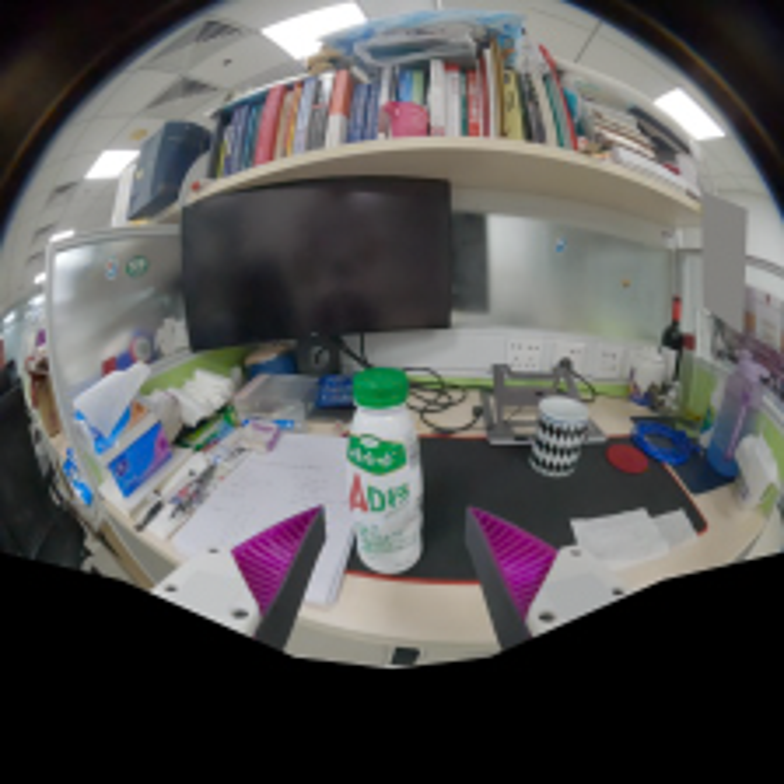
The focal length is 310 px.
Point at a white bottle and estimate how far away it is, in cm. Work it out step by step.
Pixel: (386, 481)
Endpoints: (351, 470), (421, 470)
Size in the image = 421 − 351 = 70 px
True size ≈ 5.2 cm
Depth = focal length × true size ÷ size in the image = 310 × 5.2 ÷ 70 = 23.0 cm
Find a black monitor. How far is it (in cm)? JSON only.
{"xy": [320, 264], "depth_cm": 53.9}
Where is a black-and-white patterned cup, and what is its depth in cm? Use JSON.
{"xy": [565, 435], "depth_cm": 35.8}
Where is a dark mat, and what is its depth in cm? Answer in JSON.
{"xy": [589, 488], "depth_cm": 34.8}
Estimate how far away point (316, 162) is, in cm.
38.7
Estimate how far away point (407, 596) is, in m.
0.24
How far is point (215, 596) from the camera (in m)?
0.06
